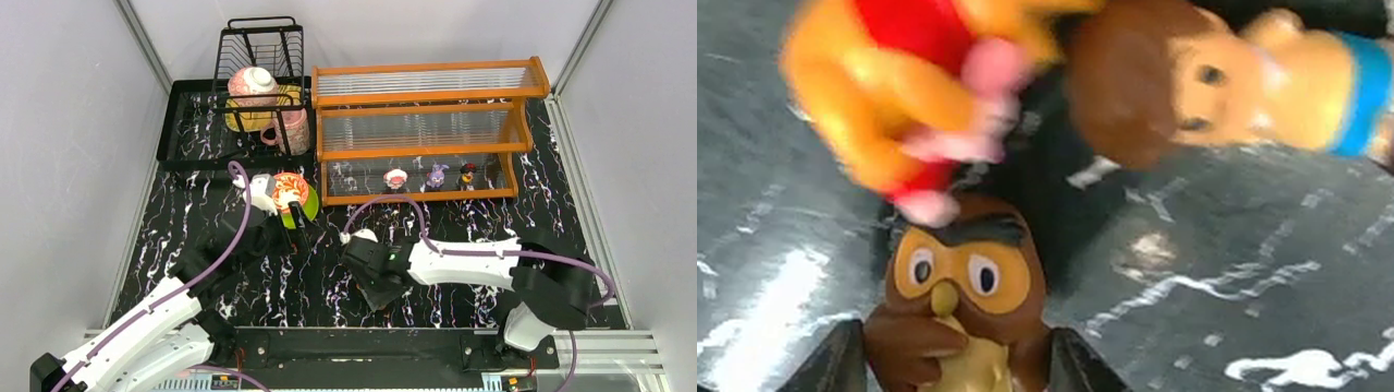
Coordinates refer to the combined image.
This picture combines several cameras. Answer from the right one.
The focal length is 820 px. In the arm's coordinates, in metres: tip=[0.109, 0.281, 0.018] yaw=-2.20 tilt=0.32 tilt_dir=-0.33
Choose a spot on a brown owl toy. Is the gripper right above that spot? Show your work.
Brown owl toy: pixel (961, 295)
Going straight down, the gripper lands at: (958, 344)
Error right in the image ≈ 0.002 m
Error up in the image ≈ 0.018 m
Image right, in the arm's axes = (cos(yaw), sin(yaw)) = (cos(-2.20), sin(-2.20)) = (-0.589, -0.808)
Image up, in the arm's axes = (-sin(yaw), cos(yaw)) = (0.808, -0.589)
Move = error right × image right + error up × image up = 0.002 × (-0.589, -0.808) + 0.018 × (0.808, -0.589) = (0.013, -0.012) m
Target = tip + move = (0.109, 0.281) + (0.013, -0.012) = (0.122, 0.269) m
Distance to move = √(0.013² + (-0.012)²) = 0.018 m
Lined up (within 0.02 m)? 0.018 < 0.02, so yes
